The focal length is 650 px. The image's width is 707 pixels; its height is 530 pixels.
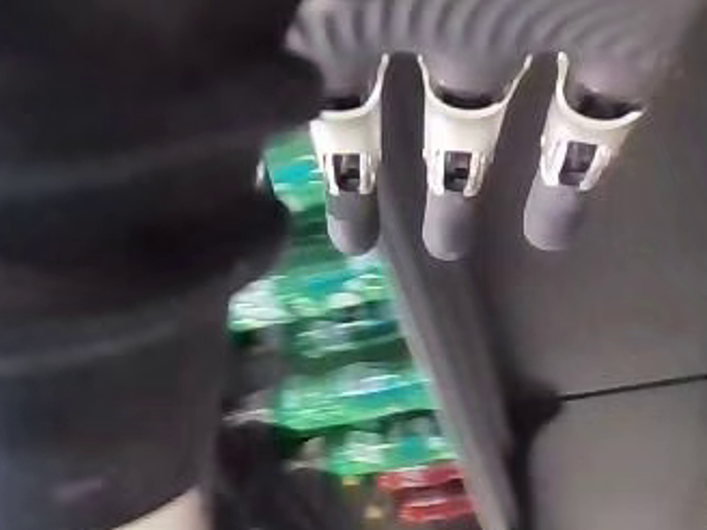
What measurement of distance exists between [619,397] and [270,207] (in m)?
0.675

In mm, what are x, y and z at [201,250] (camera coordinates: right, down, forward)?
(-15, -1, 68)

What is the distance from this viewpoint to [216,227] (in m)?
0.069

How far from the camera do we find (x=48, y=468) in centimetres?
7.0

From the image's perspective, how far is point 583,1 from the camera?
8.5cm

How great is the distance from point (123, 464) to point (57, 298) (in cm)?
2.5

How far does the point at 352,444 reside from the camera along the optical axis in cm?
77.3

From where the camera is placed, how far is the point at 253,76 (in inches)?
2.47

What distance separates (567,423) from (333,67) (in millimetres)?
669

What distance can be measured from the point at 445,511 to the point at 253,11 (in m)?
0.857

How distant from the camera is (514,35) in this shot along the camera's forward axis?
9.2 cm

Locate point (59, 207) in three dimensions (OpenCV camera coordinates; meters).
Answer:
(-0.025, -0.005, 0.057)

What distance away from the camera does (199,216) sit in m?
0.067

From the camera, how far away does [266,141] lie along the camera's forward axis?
0.069 meters

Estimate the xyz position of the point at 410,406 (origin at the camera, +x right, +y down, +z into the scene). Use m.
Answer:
(0.068, 0.164, 0.747)

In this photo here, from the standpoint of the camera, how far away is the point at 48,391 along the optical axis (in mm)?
65
